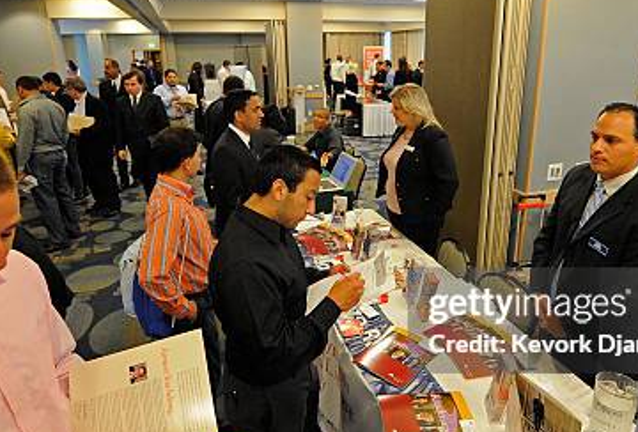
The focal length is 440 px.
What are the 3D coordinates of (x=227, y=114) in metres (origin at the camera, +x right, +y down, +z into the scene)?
(-0.67, -0.75, 3.18)

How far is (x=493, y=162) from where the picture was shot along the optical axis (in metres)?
3.50

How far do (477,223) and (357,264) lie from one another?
1.68 meters

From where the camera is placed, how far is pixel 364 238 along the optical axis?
252cm

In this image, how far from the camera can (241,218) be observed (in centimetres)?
144

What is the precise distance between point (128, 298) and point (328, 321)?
1231 mm

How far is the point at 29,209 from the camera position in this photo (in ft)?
18.5

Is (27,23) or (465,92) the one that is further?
(27,23)

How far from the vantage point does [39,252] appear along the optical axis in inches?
74.9

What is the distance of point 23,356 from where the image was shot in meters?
0.95

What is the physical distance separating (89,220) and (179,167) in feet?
13.0

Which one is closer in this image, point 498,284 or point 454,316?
point 454,316

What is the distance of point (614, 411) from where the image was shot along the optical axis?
133 cm

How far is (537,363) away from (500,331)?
173 millimetres

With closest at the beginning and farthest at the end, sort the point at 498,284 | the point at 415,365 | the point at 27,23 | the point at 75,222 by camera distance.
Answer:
the point at 415,365 → the point at 498,284 → the point at 75,222 → the point at 27,23

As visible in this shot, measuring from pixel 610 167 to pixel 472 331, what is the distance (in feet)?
2.88

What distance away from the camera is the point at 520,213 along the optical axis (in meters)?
3.72

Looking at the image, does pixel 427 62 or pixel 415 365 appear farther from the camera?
pixel 427 62

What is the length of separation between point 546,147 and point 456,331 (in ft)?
7.62

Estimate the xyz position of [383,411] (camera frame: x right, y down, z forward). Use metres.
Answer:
(0.20, 0.62, 1.45)

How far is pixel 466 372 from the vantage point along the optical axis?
163cm

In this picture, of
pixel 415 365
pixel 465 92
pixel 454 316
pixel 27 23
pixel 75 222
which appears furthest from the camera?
pixel 27 23

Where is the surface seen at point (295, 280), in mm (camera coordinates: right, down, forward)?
(-81, 210, 1467)
